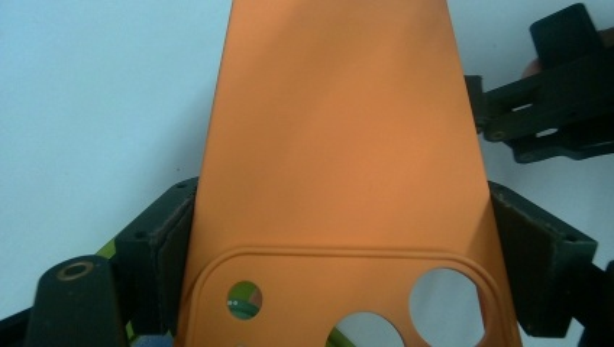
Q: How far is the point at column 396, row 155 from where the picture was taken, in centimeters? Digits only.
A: 7.6
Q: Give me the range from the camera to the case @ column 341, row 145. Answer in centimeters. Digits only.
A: 7.7
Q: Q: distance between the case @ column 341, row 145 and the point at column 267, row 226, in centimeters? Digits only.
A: 2.6
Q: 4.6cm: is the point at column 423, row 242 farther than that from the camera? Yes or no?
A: yes
